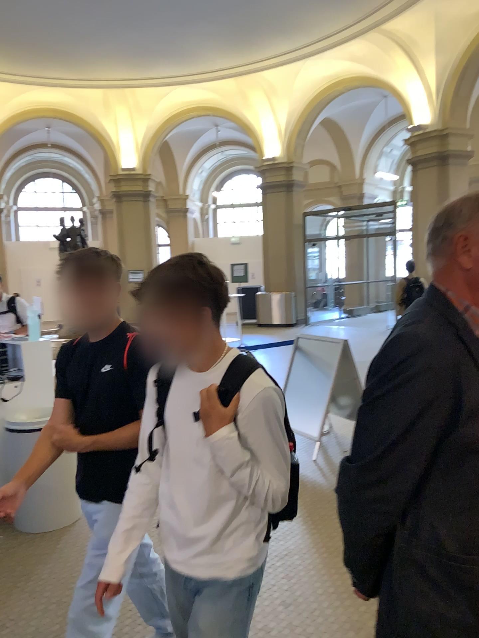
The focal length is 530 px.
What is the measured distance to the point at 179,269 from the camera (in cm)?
133

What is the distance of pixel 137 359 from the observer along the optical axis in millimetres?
1814

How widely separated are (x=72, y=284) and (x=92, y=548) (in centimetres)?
97

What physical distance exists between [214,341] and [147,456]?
17.2 inches

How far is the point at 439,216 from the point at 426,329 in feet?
0.96

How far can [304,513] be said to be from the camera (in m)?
3.50

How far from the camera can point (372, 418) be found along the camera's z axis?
1.04 m

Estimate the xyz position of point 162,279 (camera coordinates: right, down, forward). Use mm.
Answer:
(-195, -95, 1325)

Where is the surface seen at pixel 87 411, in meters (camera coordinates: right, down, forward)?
(-0.54, 0.33, 1.89)

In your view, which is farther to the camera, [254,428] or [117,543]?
[117,543]

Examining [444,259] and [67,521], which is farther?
[67,521]

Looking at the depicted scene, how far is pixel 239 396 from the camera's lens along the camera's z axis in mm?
1354

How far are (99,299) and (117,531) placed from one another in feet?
2.44

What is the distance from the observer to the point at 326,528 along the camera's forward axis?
3221 millimetres

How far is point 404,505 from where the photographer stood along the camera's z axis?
3.51ft

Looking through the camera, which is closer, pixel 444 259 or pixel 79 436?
pixel 444 259

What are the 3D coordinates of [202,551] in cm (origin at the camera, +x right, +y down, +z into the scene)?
(-10, 63, 143)

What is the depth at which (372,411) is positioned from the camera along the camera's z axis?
1046 millimetres

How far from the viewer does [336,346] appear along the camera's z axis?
4746 millimetres

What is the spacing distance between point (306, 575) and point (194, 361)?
1.87 metres

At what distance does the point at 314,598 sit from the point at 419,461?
1912mm

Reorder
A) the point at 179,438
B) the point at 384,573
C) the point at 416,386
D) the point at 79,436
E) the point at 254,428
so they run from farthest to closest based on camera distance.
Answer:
1. the point at 79,436
2. the point at 179,438
3. the point at 254,428
4. the point at 384,573
5. the point at 416,386

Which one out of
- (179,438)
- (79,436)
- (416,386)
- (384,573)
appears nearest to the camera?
(416,386)
